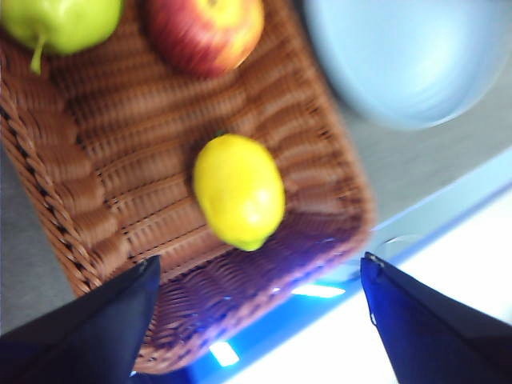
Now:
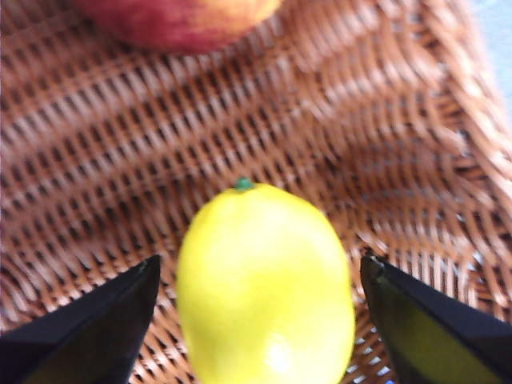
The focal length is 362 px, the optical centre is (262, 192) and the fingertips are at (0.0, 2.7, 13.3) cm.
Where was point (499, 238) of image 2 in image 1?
[339, 164]
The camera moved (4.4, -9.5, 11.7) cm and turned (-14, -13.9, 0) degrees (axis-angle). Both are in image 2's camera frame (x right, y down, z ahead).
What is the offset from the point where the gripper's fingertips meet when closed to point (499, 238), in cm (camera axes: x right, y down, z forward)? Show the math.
Same point in image 1: (339, 164)
Lens distortion: small
Without the rotation = (339, 164) rotated by (14, 13.9, 0) degrees = (445, 64)
Parallax in y = 64 - 238 = -174 px
Pixels from centre = 64 - 192 = -128 px
Depth = (focal length * move down - pixels from centre * move ahead) / parallax = (362 * (-9.5) - (-128) * 11.7) / (-174) = (-3439 - (-1497.6)) / (-174) = -1941.4 / (-174) = 11.2 cm
Right of the camera = (x - centre x) * depth / focal length = (499 - 262) * 11.2 / 362 = 7.3 cm
Down from the camera = (y - centre y) * depth / focal length = (238 - 192) * 11.2 / 362 = 1.4 cm
Offset = (right, down, depth) - fingertips = (7.3, 1.4, 11.2) - (0.0, 2.7, 13.3) = (7.3, -1.3, -2.1) cm
Would the fingertips close on that exact spot? no
